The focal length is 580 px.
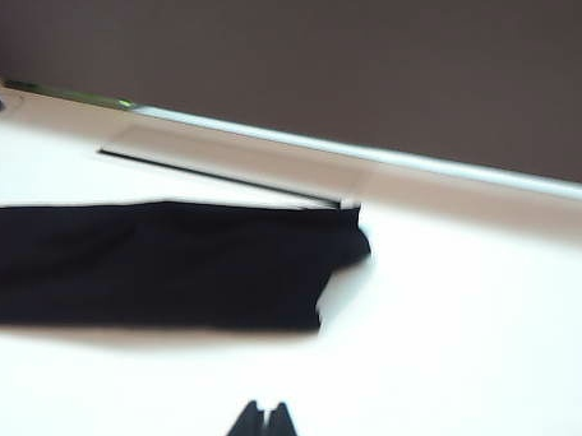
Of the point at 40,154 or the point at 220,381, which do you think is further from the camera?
the point at 40,154

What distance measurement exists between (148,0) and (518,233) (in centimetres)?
59.1

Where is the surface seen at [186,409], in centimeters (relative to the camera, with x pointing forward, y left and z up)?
(48.4, 8.4, -15.6)

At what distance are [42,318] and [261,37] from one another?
44.9 cm

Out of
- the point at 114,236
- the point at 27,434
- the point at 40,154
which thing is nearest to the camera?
the point at 27,434

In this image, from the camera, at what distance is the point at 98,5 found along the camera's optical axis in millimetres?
864

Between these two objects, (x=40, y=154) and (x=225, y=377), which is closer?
(x=225, y=377)

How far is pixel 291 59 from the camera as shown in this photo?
0.789 m

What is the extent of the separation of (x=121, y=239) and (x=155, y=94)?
1.310 feet

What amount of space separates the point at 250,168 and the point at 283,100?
0.366ft

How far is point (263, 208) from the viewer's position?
0.659 metres

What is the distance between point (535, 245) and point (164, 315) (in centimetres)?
42.6

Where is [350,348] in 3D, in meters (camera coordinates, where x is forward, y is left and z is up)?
(0.538, -0.055, -0.121)

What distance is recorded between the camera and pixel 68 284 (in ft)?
1.862

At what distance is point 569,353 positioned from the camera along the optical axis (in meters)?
0.531

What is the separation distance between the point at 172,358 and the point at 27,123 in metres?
0.583

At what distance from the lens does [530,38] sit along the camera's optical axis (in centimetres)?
65.0

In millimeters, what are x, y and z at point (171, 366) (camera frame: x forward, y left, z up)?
(524, 105, -131)

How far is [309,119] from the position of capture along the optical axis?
836mm

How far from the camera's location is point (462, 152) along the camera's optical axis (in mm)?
770

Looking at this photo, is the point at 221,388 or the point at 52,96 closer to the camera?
the point at 221,388

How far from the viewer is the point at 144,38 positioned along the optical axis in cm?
86.6

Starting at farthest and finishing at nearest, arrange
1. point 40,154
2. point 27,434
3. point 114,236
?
point 40,154
point 114,236
point 27,434
